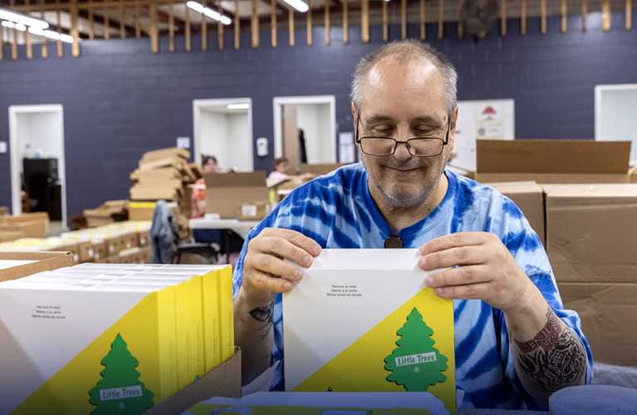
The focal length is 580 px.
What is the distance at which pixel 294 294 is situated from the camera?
885 millimetres

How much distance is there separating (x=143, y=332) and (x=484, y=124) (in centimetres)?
892

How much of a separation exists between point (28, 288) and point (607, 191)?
161 centimetres

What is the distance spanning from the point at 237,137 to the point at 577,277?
47.0 ft

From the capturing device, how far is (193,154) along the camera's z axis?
32.3ft

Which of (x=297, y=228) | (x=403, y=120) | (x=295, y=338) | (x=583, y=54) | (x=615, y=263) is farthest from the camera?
(x=583, y=54)

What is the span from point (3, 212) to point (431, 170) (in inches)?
339

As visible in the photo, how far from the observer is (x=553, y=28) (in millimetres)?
8922

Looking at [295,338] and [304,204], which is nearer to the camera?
[295,338]

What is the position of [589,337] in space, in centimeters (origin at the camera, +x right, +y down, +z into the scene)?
(84, 40, 179)

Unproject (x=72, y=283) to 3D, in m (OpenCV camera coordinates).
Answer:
(-0.33, 0.10, 0.77)

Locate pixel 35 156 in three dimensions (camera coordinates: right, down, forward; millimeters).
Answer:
(-6062, -1092, 12375)

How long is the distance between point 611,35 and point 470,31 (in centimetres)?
215

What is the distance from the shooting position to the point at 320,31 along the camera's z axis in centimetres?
953

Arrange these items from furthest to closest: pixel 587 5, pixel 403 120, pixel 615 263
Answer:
pixel 587 5 > pixel 615 263 > pixel 403 120

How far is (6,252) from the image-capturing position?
1.01m

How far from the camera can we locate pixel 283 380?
0.94 meters

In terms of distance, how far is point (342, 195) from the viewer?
136 cm

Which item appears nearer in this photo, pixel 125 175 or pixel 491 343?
pixel 491 343

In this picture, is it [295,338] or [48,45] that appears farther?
[48,45]

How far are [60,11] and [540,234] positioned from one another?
10.8 m

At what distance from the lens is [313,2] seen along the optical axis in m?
10.7

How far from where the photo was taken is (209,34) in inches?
381
